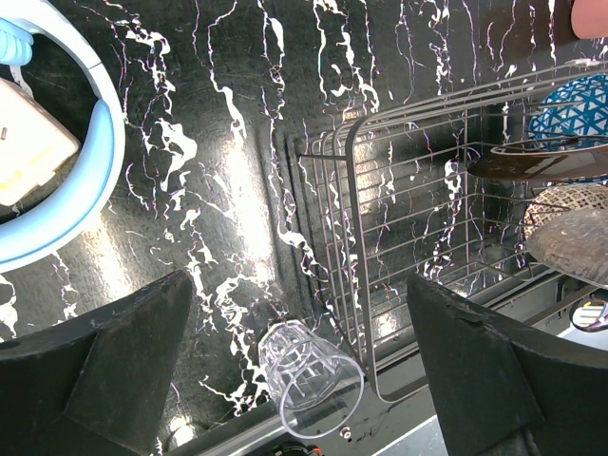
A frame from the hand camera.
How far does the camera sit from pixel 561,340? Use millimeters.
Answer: Roughly 81 millimeters.
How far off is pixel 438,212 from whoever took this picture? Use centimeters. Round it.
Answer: Roughly 45 centimeters.
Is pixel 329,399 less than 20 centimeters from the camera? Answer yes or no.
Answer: No.
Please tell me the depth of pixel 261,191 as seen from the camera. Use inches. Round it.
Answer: Roughly 14 inches.
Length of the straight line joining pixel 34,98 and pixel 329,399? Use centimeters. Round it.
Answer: Roughly 42 centimeters.
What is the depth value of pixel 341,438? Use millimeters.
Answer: Roughly 473 millimeters.
